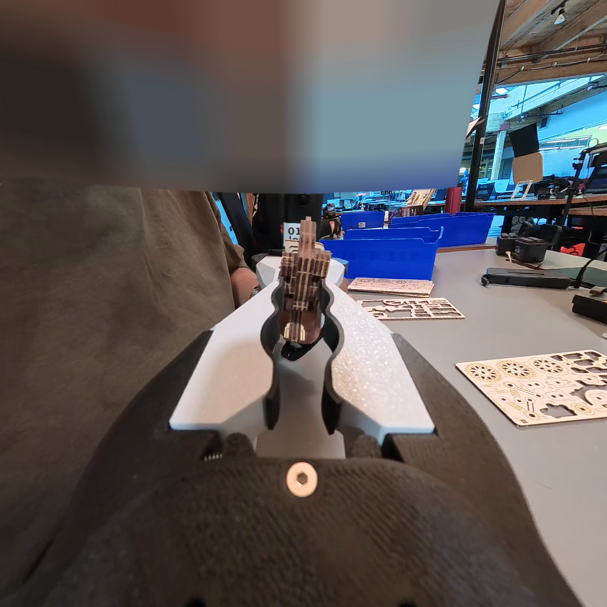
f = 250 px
Let me know whether pixel (x=144, y=378) is farther from the camera than 80mm. Format: JSON -> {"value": true}
What's the distance from my viewpoint to pixel (x=533, y=8)? (Unit: mm) Format: JSON -> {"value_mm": 3675}
Where along the depth axis is pixel (x=565, y=69), counting from the camera? (Unit: mm) Format: JSON -> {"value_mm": 4870}
Depth of pixel (x=79, y=311) from the viewer? (Unit: mm) Format: JSON -> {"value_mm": 136}
